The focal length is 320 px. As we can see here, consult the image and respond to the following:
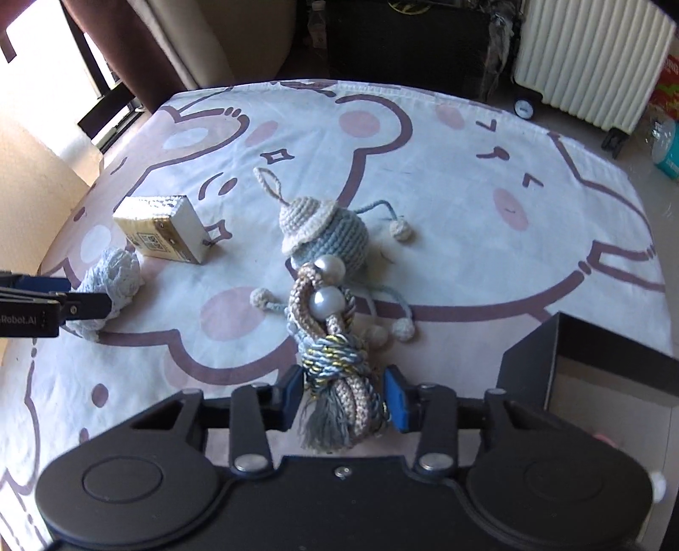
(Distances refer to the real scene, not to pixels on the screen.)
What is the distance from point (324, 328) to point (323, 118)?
0.824ft

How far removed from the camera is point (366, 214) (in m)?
0.237

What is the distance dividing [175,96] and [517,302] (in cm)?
56.1

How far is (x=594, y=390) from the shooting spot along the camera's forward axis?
0.162 meters

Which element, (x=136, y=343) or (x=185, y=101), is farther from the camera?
(x=185, y=101)

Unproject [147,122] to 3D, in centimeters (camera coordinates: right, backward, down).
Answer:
(-31.4, -37.1, -27.1)

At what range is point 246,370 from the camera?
18.9 centimetres

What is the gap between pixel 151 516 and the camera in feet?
0.116

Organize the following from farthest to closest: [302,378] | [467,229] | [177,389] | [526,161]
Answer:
1. [526,161]
2. [467,229]
3. [177,389]
4. [302,378]

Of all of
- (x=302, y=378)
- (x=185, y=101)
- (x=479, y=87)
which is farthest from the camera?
(x=479, y=87)

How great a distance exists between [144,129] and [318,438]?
487mm

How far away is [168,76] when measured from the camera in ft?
1.161

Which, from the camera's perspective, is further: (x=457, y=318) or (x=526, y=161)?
(x=526, y=161)

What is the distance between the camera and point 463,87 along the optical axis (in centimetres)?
54.2

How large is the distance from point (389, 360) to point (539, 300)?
0.119 metres

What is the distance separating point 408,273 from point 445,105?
226mm

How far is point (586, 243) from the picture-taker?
0.717 feet

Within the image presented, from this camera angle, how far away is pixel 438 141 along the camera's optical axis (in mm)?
277

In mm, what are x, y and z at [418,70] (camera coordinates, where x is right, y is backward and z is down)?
(151, -530, -473)

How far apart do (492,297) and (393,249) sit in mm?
78

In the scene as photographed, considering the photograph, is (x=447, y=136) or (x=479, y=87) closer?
(x=447, y=136)

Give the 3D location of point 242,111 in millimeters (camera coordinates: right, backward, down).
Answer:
(-127, -326, -224)

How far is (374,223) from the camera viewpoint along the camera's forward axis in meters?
0.234
